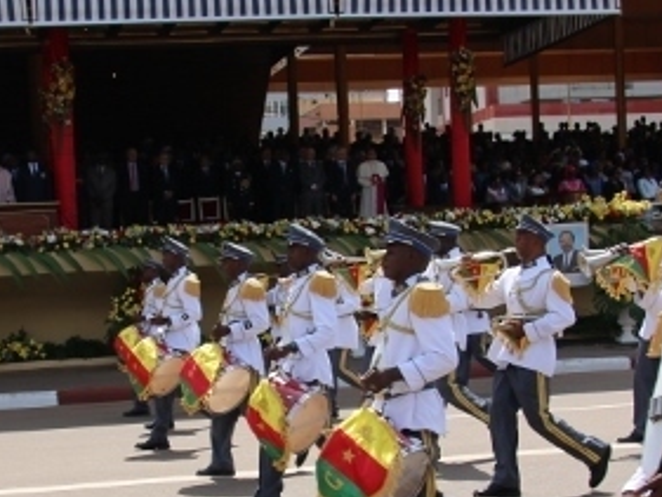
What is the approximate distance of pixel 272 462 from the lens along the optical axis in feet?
32.5

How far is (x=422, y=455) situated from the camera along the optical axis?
760 centimetres

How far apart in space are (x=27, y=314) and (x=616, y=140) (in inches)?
456

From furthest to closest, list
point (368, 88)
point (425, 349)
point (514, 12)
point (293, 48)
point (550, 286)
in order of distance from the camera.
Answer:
point (368, 88) → point (293, 48) → point (514, 12) → point (550, 286) → point (425, 349)

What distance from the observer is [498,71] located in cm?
3375

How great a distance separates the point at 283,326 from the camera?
10.8 m

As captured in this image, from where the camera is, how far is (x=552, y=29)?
86.3ft

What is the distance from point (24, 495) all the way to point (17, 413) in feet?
20.0

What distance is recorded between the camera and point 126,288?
68.8 ft

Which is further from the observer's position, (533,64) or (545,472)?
(533,64)

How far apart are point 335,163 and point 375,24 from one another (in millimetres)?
2526

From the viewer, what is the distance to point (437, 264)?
13.0 metres

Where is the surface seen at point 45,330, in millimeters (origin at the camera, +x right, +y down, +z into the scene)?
(-3719, 1073, 21385)

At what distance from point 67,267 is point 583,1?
27.1 ft

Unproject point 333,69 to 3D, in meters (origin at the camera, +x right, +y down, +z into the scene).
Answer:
(0.04, -3.54, 32.96)

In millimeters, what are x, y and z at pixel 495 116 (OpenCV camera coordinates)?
(4808, -3838, 48626)

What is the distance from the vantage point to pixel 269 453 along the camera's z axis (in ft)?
32.3

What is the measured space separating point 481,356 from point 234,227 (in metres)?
8.19

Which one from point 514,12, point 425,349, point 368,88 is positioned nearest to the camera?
point 425,349

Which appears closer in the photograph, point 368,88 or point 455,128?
point 455,128

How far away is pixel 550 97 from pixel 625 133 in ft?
79.9

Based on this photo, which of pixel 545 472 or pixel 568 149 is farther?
pixel 568 149

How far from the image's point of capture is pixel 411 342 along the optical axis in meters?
7.89
